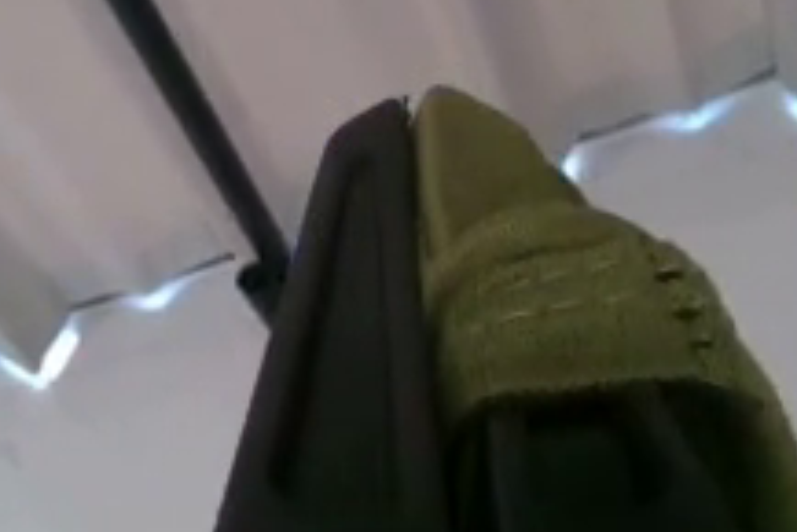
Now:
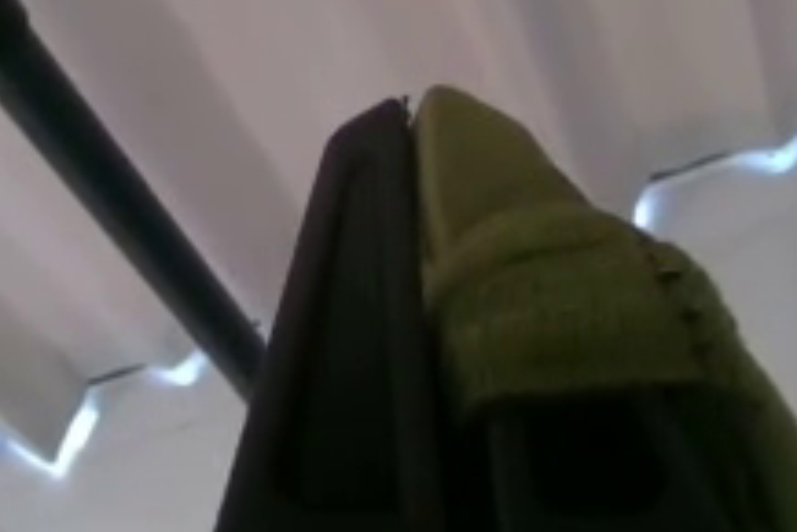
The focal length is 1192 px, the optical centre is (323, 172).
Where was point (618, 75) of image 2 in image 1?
[549, 38]
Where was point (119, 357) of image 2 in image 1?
[100, 284]
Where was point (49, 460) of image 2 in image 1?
[33, 373]
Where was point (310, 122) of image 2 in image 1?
[281, 75]
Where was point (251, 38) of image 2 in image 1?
out of view
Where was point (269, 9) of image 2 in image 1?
out of view
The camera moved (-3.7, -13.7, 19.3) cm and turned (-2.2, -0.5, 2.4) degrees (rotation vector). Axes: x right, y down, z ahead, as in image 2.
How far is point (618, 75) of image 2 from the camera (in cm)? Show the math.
Same point in image 1: (549, 38)
Lens distortion: small
With the camera's turn undone = (549, 38) rotated by (2.2, 0.5, -2.4) degrees = (554, -18)
Shift in y = -18 - 75 = -93 px
Pixels from centre = -18 - 172 = -190 px
Depth = (focal length · move down - pixels from centre · move ahead) / shift = (1192 · (-13.7) - (-190) · 19.3) / (-93) = (-16330.4 - (-3667)) / (-93) = -12663.4 / (-93) = 136.2 cm
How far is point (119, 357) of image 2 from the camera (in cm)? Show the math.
Same point in image 1: (100, 284)
Lens distortion: small
With the camera's turn undone = (100, 284) rotated by (2.2, 0.5, -2.4) degrees = (115, 247)
Shift in y = 247 - 357 = -110 px
Pixels from centre = 247 - 172 = 75 px
Depth = (focal length · move down - pixels from centre · move ahead) / shift = (1192 · (-13.7) - 75 · 19.3) / (-110) = (-16330.4 - 1447.5) / (-110) = -17777.9 / (-110) = 161.6 cm
